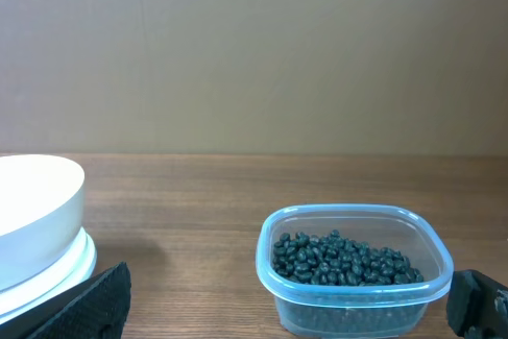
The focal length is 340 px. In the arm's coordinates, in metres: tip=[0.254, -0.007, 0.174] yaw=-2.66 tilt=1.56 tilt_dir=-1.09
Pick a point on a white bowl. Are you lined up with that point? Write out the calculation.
White bowl: pixel (23, 188)
Spot straight below the gripper: below the picture
Gap right in the picture ≈ -0.293 m
Gap up in the picture ≈ 0.243 m
Picture right, in the arm's axes = (cos(yaw), sin(yaw)) = (cos(-2.66), sin(-2.66)) = (-0.886, -0.463)
Picture up, in the arm's axes = (-sin(yaw), cos(yaw)) = (0.463, -0.886)
Move = gap right × picture right + gap up × picture up = -0.293 × (-0.886, -0.463) + 0.243 × (0.463, -0.886) = (0.372, -0.080) m
Goal = tip + move = (0.254, -0.007) + (0.372, -0.080) = (0.626, -0.087) m
Length of the move = √(0.372² + (-0.080)²) = 0.381 m
Lined up (within 0.02 m)? 0.381 ≥ 0.02, so no
